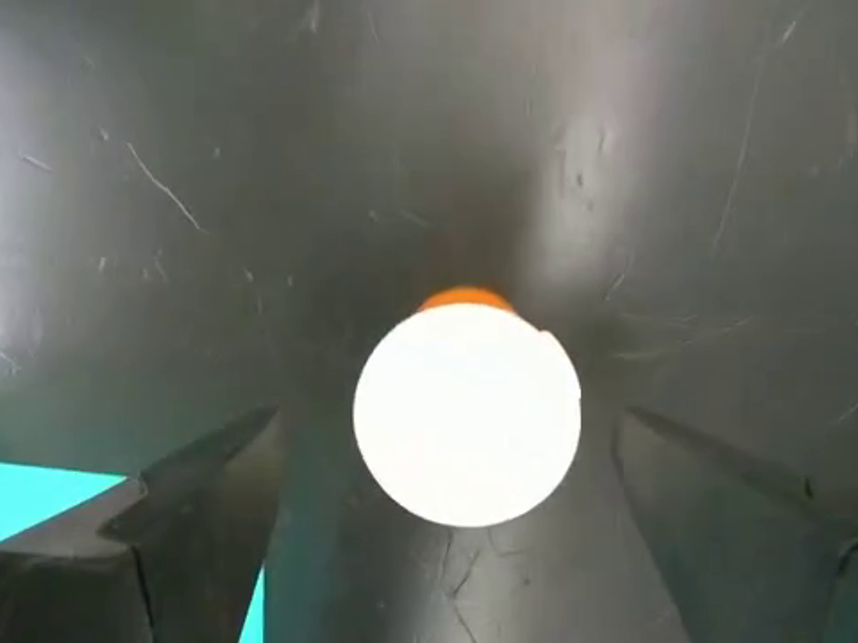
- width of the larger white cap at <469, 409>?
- about 4.0 cm
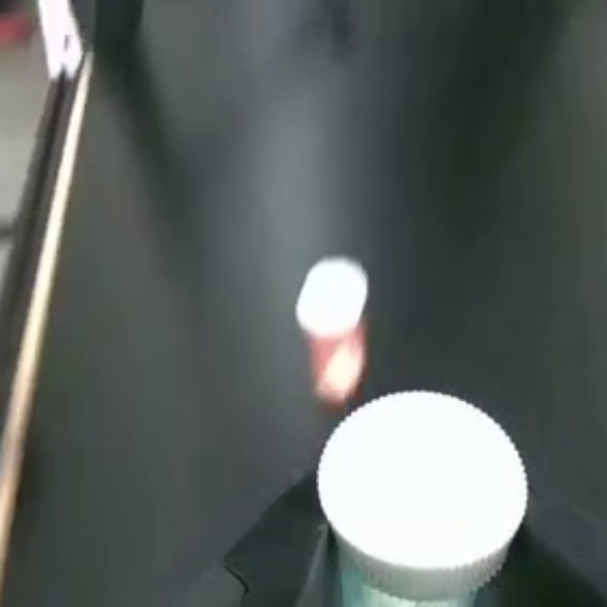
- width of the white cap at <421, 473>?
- about 2.6 cm
